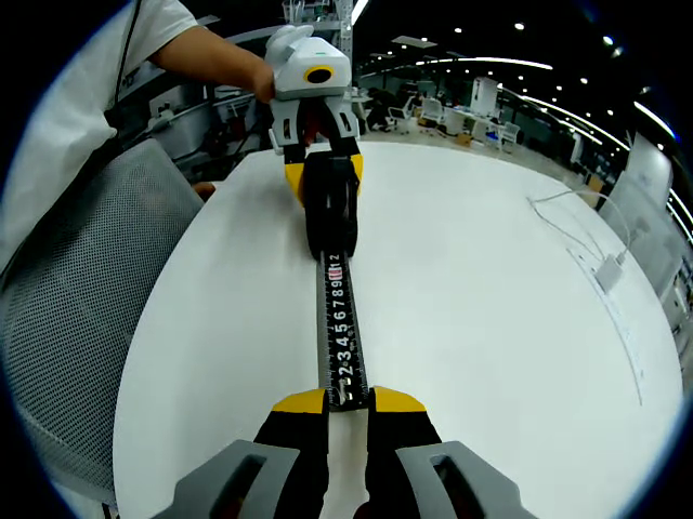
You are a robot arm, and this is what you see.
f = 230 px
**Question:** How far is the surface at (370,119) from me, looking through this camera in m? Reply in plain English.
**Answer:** The camera is 3.142 m from the surface at (370,119).

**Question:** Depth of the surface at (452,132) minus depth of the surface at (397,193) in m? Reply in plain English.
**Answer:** It's 2.950 m farther away.

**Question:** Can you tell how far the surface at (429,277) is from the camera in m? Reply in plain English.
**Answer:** That's 0.195 m.

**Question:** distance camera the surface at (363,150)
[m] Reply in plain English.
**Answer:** It's 0.435 m away.

